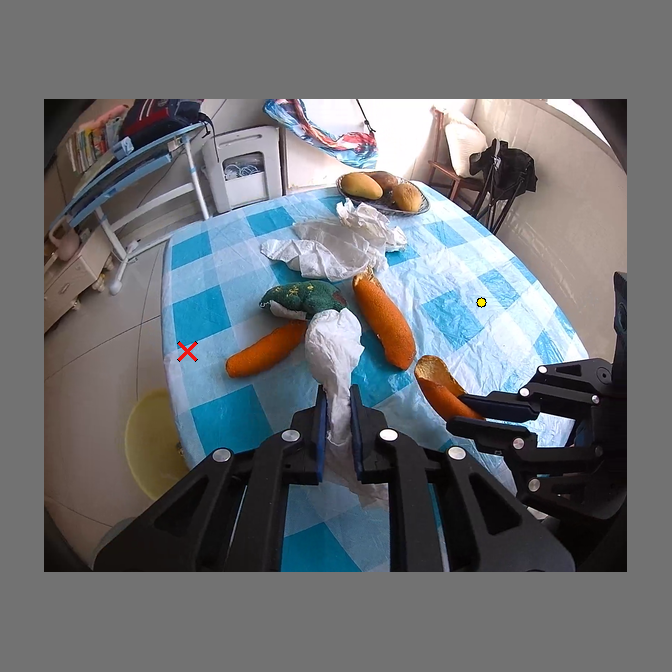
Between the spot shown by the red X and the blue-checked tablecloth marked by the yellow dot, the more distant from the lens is the blue-checked tablecloth marked by the yellow dot.
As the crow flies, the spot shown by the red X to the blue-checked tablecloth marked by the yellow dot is 30.1 cm.
